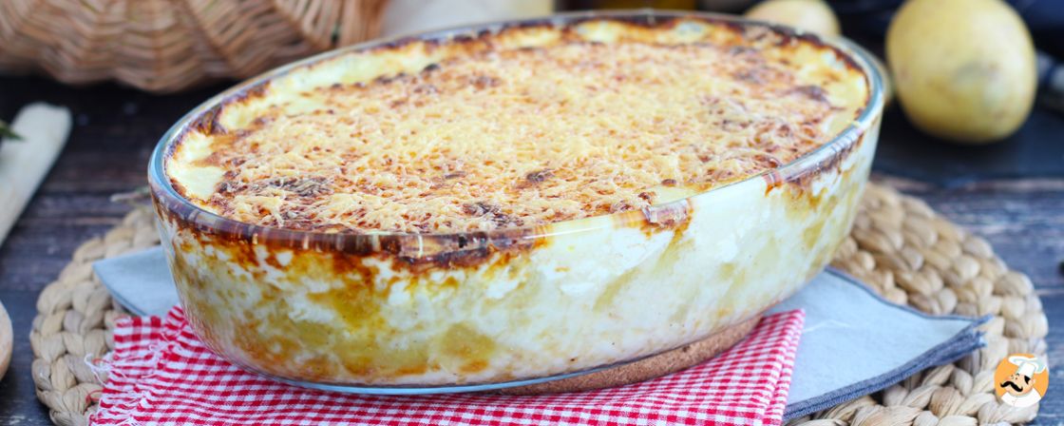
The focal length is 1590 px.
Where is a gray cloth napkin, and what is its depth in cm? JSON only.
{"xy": [826, 343], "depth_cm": 68.3}
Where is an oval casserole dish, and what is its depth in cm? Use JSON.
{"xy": [511, 267], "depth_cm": 56.6}
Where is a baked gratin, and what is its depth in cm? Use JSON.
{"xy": [513, 194], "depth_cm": 61.7}
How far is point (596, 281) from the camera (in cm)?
57.8
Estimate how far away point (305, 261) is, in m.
0.562
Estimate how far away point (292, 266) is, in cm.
56.5
